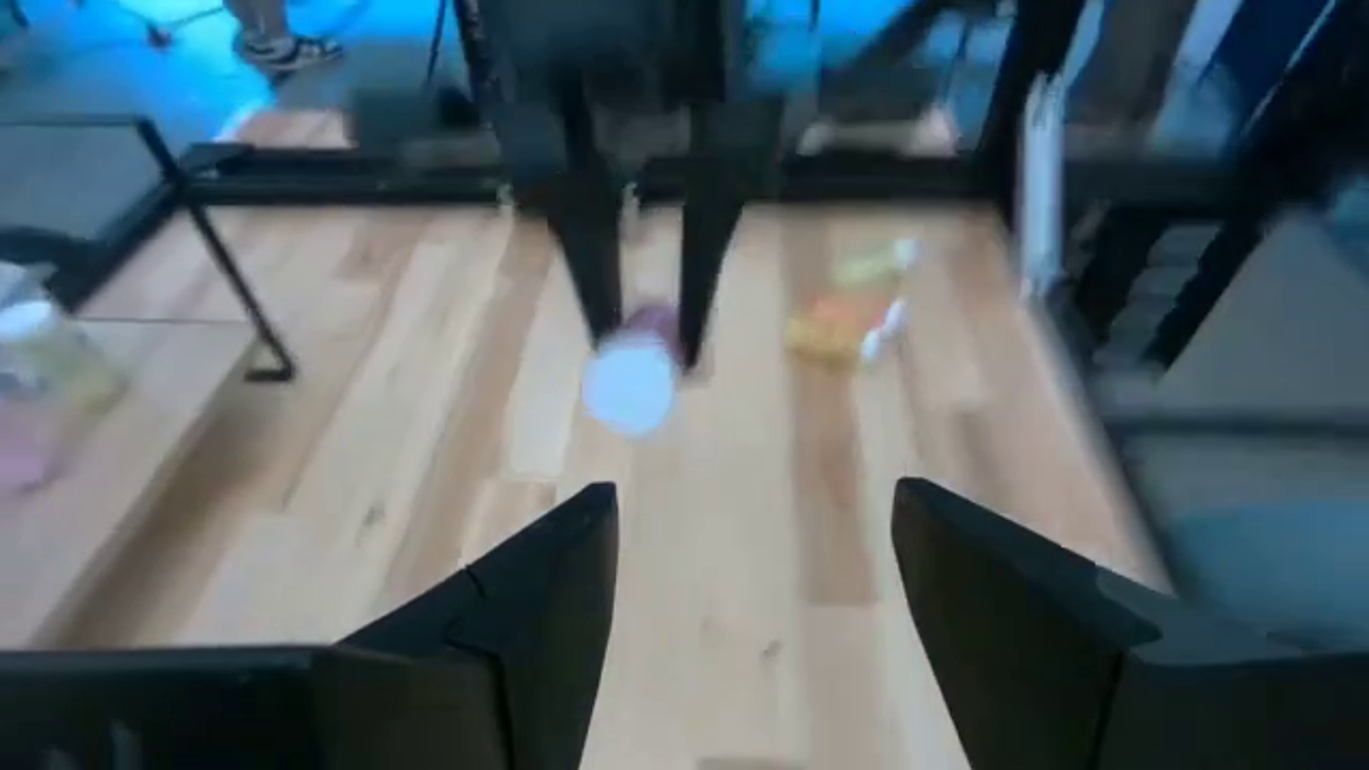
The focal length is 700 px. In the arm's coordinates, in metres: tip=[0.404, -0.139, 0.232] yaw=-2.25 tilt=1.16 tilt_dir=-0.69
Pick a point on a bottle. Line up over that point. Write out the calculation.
Bottle: at (632, 386)
Where the gripper would land: below the picture
Gap right in the picture ≈ -0.026 m
Gap up in the picture ≈ 0.080 m
Picture right, in the arm's axes = (cos(yaw), sin(yaw)) = (cos(-2.25), sin(-2.25)) = (-0.628, -0.778)
Picture up, in the arm's axes = (-sin(yaw), cos(yaw)) = (0.778, -0.628)
Move = gap right · picture right + gap up · picture up = -0.026 · (-0.628, -0.778) + 0.080 · (0.778, -0.628) = (0.079, -0.030) m
Target = tip + move = (0.404, -0.139) + (0.079, -0.030) = (0.483, -0.169) m
Distance to move = √(0.079² + (-0.030)²) = 0.085 m
Lined up already (within 0.02 m)? 0.085 ≥ 0.02, so no
